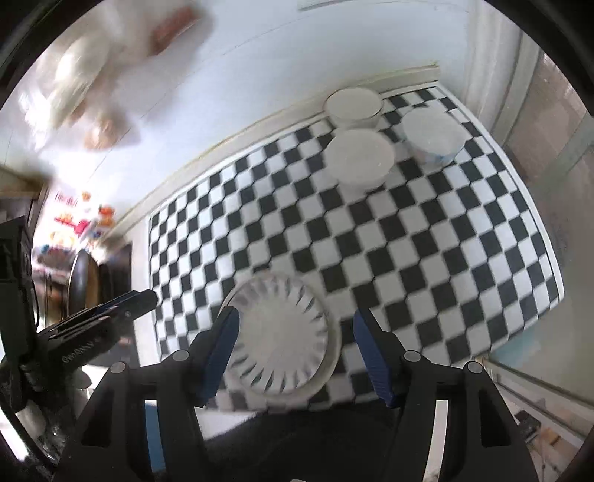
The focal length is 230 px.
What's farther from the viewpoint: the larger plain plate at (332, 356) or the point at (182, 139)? The point at (182, 139).
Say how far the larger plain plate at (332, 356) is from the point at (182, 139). 50.5 cm.
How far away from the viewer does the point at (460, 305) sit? 27.3 cm.
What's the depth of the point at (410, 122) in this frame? 30.7 cm.
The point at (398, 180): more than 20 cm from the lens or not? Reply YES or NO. YES.
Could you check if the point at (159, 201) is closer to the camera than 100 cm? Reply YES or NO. YES.
